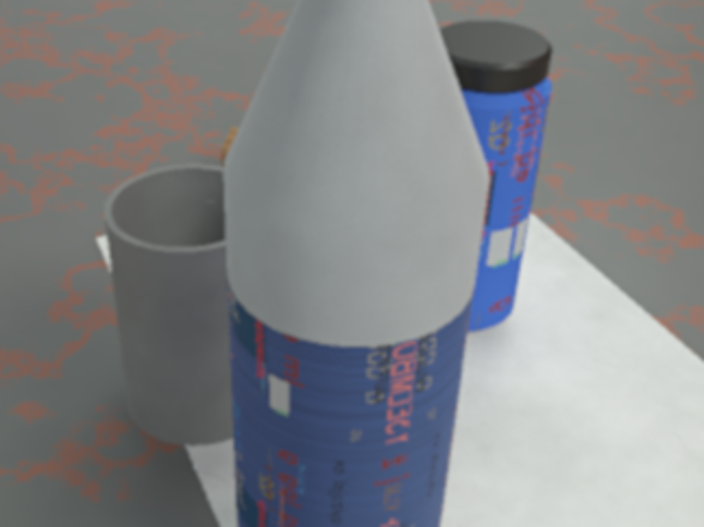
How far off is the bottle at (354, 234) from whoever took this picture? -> 248 millimetres
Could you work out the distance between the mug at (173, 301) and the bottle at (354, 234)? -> 163 millimetres
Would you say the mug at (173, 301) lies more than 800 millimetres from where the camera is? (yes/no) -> no
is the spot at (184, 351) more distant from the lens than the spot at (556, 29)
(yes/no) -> no
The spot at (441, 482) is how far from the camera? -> 329 millimetres
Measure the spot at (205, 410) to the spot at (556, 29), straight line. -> 584 millimetres
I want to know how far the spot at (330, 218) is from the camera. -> 248 millimetres
